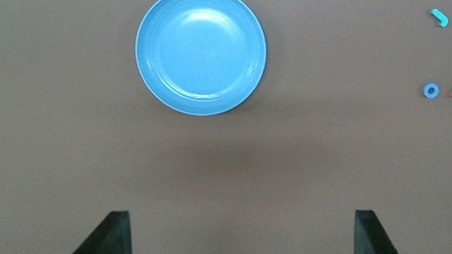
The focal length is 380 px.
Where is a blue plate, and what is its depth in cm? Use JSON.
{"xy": [200, 38], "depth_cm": 59.3}
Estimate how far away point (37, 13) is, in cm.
58.5
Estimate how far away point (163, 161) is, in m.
0.630
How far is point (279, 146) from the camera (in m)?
0.631
